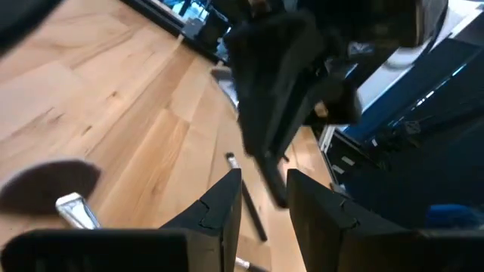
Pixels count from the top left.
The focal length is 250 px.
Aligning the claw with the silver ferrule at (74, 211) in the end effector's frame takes 5.2 in to the left and 2.1 in down.
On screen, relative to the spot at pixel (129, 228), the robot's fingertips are higher.
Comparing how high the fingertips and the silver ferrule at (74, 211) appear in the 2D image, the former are higher.
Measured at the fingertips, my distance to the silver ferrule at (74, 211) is 6.0 in.
